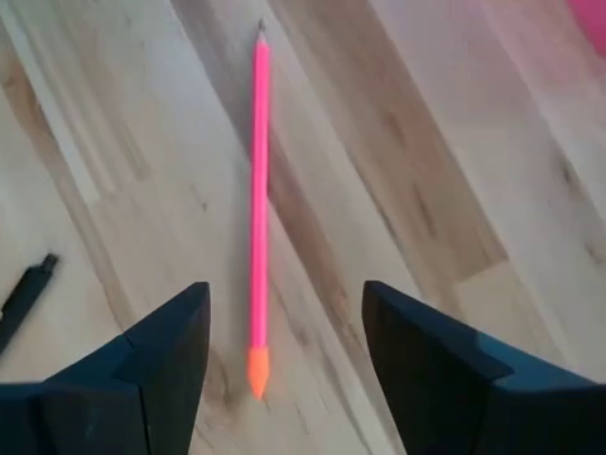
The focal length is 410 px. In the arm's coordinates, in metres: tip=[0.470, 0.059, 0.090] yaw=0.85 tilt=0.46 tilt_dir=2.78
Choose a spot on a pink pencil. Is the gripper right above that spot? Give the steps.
Pink pencil: pixel (258, 210)
Going straight down, the gripper lands at: (306, 279)
Error right in the picture ≈ -0.023 m
Error up in the picture ≈ 0.033 m
Picture right, in the arm's axes = (cos(yaw), sin(yaw)) = (cos(0.85), sin(0.85)) = (0.660, 0.751)
Picture up, in the arm's axes = (-sin(yaw), cos(yaw)) = (-0.751, 0.660)
Move = error right × picture right + error up × picture up = -0.023 × (0.660, 0.751) + 0.033 × (-0.751, 0.660) = (-0.040, 0.005) m
Goal = tip + move = (0.470, 0.059) + (-0.040, 0.005) = (0.430, 0.064) m
Distance to move = √((-0.040)² + 0.005²) = 0.040 m
Lined up (within 0.02 m)? 0.040 ≥ 0.02, so no
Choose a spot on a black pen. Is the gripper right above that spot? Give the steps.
Black pen: pixel (13, 317)
Going straight down, the gripper lands at: (306, 279)
Error right in the picture ≈ -0.154 m
Error up in the picture ≈ -0.022 m
Picture right, in the arm's axes = (cos(yaw), sin(yaw)) = (cos(0.85), sin(0.85)) = (0.660, 0.751)
Picture up, in the arm's axes = (-sin(yaw), cos(yaw)) = (-0.751, 0.660)
Move = error right × picture right + error up × picture up = -0.154 × (0.660, 0.751) + (-0.022) × (-0.751, 0.660) = (-0.085, -0.130) m
Goal = tip + move = (0.470, 0.059) + (-0.085, -0.130) = (0.385, -0.071) m
Distance to move = √((-0.085)² + (-0.130)²) = 0.155 m
Lined up (within 0.02 m)? 0.155 ≥ 0.02, so no
